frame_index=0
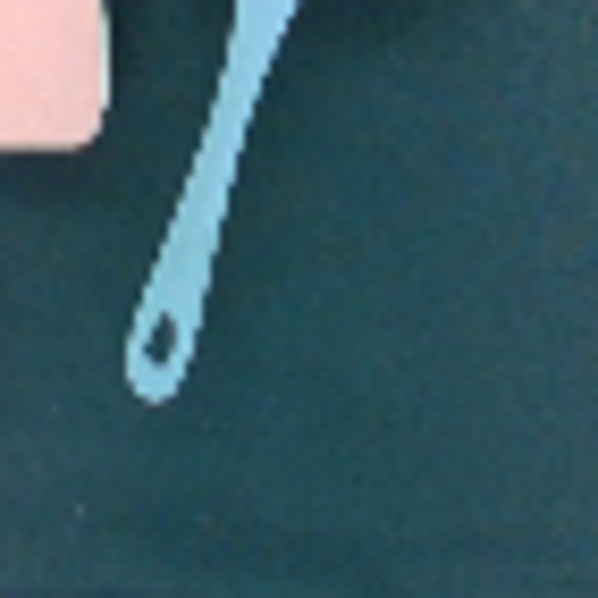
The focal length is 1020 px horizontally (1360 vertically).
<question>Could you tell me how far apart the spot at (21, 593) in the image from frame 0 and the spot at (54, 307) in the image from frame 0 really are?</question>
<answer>8 cm.</answer>
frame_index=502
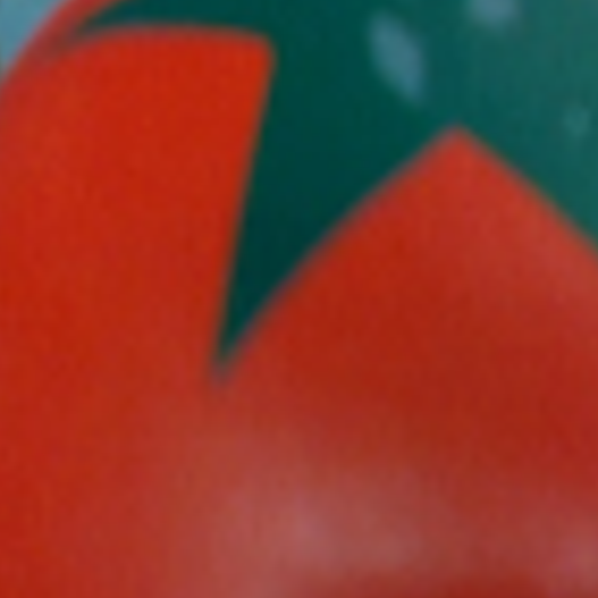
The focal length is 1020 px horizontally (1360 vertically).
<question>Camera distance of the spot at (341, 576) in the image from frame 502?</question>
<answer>4 cm.</answer>
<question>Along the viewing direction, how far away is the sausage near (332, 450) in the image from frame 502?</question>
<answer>4 cm.</answer>
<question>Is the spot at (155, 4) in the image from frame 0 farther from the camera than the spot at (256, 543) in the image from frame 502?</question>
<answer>Yes.</answer>
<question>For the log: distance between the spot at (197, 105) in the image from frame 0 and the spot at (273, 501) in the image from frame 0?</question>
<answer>10 cm.</answer>
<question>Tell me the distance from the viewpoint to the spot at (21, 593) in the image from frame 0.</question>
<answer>35 cm.</answer>
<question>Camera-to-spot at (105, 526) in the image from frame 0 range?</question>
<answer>34 cm.</answer>
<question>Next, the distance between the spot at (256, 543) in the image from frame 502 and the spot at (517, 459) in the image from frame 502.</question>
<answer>1 cm.</answer>
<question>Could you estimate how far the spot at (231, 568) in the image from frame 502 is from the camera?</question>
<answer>4 cm.</answer>
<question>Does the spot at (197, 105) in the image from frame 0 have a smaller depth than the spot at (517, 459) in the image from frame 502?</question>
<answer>No.</answer>
